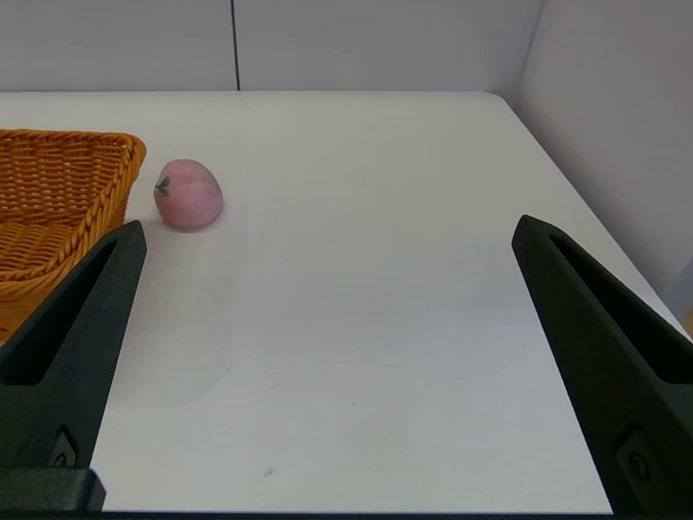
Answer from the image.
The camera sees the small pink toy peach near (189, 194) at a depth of 0.410 m.
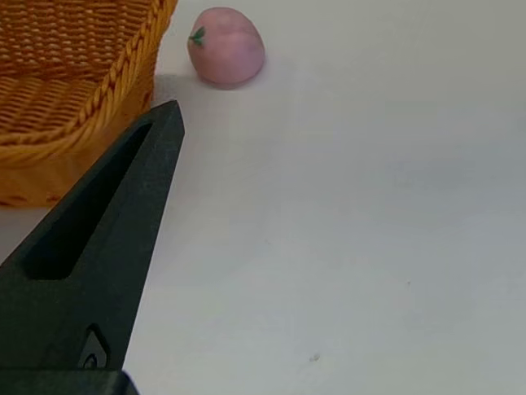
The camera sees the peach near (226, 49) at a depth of 0.402 m.
